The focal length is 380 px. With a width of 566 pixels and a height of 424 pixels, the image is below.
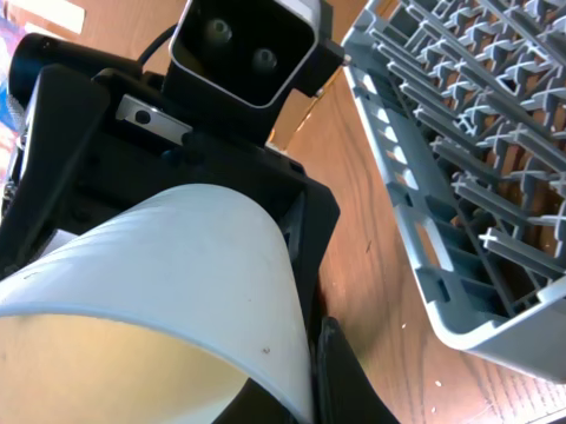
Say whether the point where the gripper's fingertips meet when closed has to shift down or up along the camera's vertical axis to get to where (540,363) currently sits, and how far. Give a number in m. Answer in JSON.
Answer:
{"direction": "down", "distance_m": 0.061}

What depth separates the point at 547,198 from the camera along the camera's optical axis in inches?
11.53

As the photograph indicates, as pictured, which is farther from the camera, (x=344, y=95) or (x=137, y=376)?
(x=344, y=95)

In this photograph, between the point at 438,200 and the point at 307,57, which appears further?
the point at 438,200

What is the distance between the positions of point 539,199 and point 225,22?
28.7 centimetres

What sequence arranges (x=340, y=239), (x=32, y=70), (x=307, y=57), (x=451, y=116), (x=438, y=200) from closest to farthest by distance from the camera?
1. (x=307, y=57)
2. (x=32, y=70)
3. (x=438, y=200)
4. (x=451, y=116)
5. (x=340, y=239)

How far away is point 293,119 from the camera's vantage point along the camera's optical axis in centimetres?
89.2

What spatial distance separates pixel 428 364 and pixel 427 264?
133 millimetres

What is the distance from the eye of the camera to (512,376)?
0.28m

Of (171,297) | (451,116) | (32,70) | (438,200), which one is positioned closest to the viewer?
(171,297)

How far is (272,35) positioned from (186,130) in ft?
0.17

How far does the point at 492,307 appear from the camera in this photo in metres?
0.28

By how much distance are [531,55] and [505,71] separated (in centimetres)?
2.9

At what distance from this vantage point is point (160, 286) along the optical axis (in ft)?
0.20

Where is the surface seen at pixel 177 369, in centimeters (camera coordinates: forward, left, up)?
(11.0, 3.0, -4.5)

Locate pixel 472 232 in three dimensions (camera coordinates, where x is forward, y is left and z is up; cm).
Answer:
(34.0, -17.3, -1.9)

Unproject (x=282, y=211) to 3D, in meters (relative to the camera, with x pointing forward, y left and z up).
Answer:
(0.174, 0.000, 0.000)

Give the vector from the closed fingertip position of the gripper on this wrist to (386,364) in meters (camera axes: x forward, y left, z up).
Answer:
(0.309, -0.106, -0.129)

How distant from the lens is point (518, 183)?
31.8cm

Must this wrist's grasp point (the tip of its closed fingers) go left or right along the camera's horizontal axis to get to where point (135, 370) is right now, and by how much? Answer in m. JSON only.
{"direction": "left", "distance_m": 0.045}

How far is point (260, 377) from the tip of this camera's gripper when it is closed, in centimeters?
3.8

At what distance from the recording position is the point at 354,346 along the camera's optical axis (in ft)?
1.51

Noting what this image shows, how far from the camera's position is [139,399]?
0.346ft

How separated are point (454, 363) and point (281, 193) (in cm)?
26.6

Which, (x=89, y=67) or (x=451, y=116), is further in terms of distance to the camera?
(x=451, y=116)

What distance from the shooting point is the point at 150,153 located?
0.17 metres
